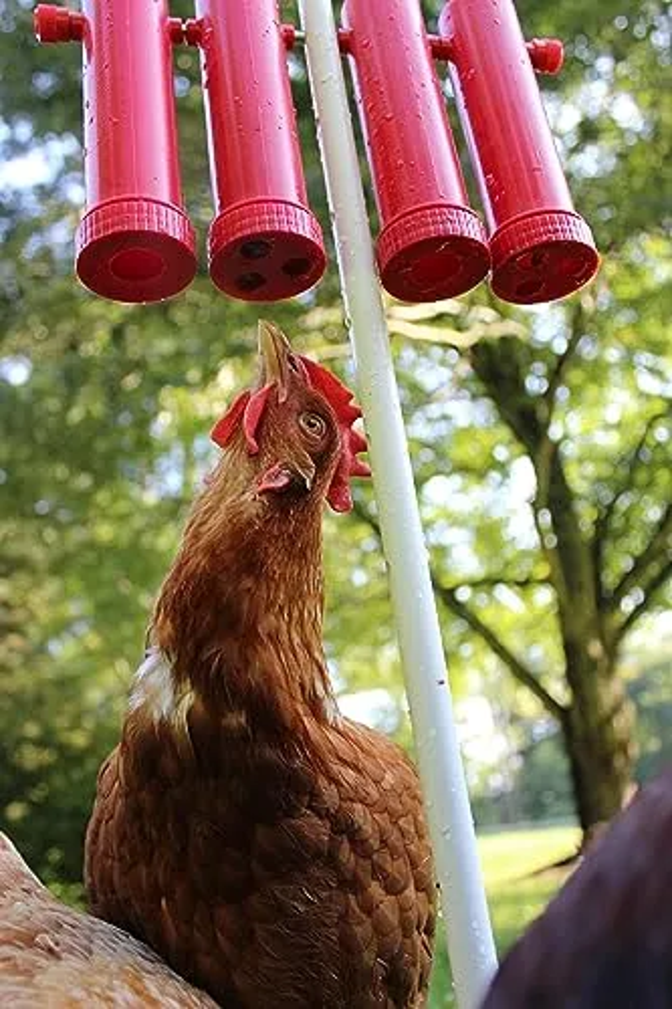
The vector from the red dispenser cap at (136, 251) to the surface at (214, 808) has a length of 262 mm.
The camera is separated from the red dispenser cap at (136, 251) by 907 mm.
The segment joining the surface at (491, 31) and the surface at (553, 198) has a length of 107 mm.
